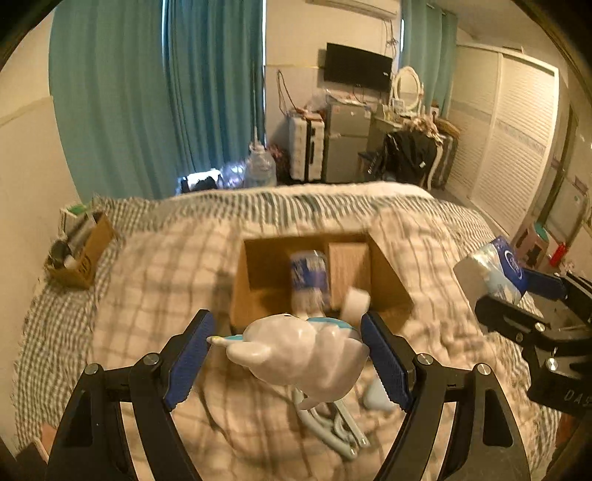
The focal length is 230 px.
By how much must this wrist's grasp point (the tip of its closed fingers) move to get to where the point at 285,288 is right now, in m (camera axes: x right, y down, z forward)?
(-0.007, 0.031, 0.275)

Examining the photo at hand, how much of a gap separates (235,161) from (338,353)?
2429 millimetres

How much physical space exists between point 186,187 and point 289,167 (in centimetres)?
98.0

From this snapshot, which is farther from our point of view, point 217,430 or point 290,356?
point 217,430

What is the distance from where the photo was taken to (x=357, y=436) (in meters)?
0.207

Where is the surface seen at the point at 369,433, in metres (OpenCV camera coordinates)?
(0.102, 0.232, 0.208)

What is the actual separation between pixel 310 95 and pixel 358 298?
2300 millimetres

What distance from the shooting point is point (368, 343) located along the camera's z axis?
0.318 ft

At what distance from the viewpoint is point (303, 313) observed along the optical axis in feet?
1.093

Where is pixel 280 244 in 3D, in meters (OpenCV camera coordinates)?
(-0.015, -0.012, 0.374)

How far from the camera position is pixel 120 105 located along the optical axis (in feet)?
2.722

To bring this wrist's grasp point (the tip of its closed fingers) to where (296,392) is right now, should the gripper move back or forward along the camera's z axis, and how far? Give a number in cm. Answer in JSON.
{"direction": "forward", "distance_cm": 12.6}

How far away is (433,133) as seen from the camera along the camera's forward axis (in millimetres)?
1220

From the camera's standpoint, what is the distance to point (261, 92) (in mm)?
1800

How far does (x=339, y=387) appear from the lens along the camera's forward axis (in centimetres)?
9.0

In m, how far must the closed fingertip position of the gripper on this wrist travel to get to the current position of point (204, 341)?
0.054

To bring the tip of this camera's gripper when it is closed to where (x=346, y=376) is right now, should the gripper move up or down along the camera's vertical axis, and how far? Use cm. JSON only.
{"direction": "down", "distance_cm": 2.3}

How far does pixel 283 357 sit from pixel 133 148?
1559 mm

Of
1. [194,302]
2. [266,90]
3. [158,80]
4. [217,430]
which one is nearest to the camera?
[217,430]

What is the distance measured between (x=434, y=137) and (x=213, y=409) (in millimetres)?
1798

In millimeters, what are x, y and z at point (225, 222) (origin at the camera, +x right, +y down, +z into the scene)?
(-141, -64, 489)

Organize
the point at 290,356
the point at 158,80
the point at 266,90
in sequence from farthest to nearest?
1. the point at 266,90
2. the point at 158,80
3. the point at 290,356

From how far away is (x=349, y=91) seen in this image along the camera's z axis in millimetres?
1893

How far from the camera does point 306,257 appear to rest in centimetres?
34.7

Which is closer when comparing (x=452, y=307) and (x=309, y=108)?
(x=452, y=307)

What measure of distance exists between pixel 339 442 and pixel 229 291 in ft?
0.928

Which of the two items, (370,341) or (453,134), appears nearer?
(370,341)
